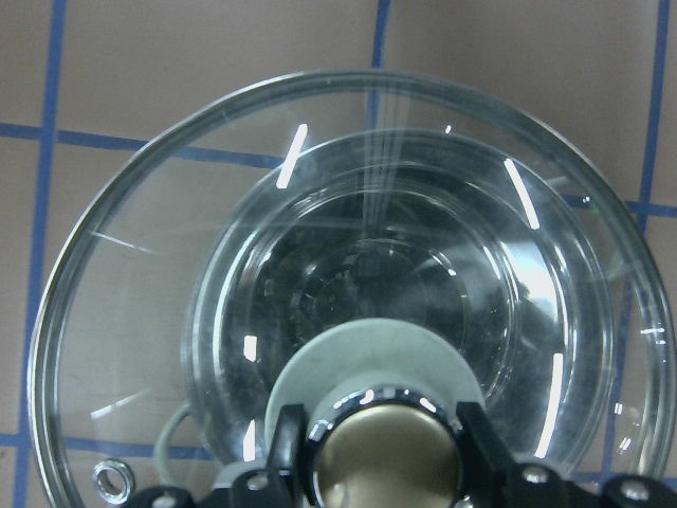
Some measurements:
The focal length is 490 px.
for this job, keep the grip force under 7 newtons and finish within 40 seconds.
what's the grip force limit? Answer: 7 newtons
How far does the camera sit from point (x=221, y=452)? Answer: Approximately 21.2 centimetres
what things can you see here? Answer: glass lid, gold-topped knob, pale green disc, small metal ring, gripper, tiled surface
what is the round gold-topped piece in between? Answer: the black gripper jaws
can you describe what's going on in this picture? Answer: a black gripper at the bottom edge is at the round, gold-topped knob of a clear glass lid. through the glass you can see round, clear shapes and a pale green disc. the surface below is tan with blue grid lines.
Is distance camera to point (x=258, y=368) smaller than 38 centimetres? Answer: Yes
